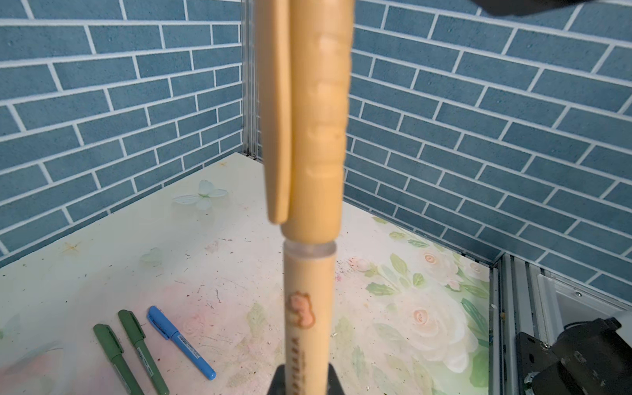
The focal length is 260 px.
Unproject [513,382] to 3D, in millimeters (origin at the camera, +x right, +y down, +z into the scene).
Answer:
(291, 256, 378)

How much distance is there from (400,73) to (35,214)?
2.288 ft

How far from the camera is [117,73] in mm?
450

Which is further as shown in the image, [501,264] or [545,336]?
[501,264]

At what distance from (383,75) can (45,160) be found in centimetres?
62.1

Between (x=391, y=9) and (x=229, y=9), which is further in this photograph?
(x=229, y=9)

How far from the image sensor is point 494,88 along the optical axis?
509 mm

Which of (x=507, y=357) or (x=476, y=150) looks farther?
(x=476, y=150)

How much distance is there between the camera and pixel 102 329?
0.324 meters

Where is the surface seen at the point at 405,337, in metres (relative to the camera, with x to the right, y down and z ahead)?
(0.142, 0.209, 0.405)

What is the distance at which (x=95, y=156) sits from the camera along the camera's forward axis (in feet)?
1.499

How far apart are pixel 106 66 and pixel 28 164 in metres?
0.185

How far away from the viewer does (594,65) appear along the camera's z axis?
44.4 cm

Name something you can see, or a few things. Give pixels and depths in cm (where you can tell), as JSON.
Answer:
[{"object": "capped blue pen", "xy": [182, 342], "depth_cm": 33.0}, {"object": "clear collar", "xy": [309, 247]}, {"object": "capped green pen", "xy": [123, 368], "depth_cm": 29.5}, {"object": "amber cap", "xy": [319, 130]}, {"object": "desk", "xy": [60, 259], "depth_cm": 40.3}, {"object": "golden-brown pen", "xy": [305, 324], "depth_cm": 5.5}]

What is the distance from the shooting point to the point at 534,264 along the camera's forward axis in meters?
0.596

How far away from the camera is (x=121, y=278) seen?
0.398 meters

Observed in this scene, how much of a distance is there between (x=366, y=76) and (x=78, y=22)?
1.642 ft

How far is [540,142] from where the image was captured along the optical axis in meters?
0.509
